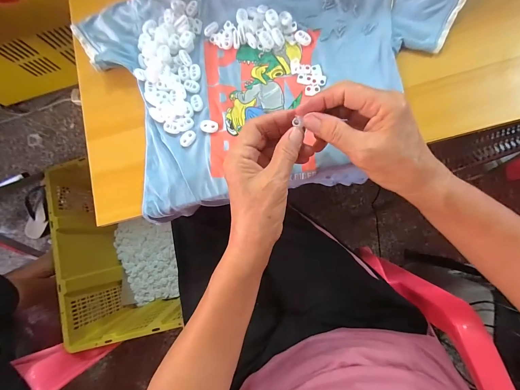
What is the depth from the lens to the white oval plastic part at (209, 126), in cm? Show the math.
Edge pixels: (199, 126), (218, 126)
Physical span parallel to the image plane ≈ 2.4 cm
Span in pixels = 218 − 199 = 19 px
Focal length ≈ 250 px
Distance from the camera = focal length × physical span / span in pixels = 250 × 2.4 / 19 = 31.6 cm
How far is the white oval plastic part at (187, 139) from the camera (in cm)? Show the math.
Edge pixels: (187, 130), (187, 146)
Physical span parallel to the image plane ≈ 2.1 cm
Span in pixels = 146 − 130 = 16 px
Distance from the camera = focal length × physical span / span in pixels = 250 × 2.1 / 16 = 32.8 cm
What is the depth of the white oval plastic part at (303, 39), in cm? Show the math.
Edge pixels: (294, 38), (311, 38)
Physical span parallel to the image plane ≈ 2.2 cm
Span in pixels = 311 − 294 = 17 px
Distance from the camera = focal length × physical span / span in pixels = 250 × 2.2 / 17 = 32.4 cm
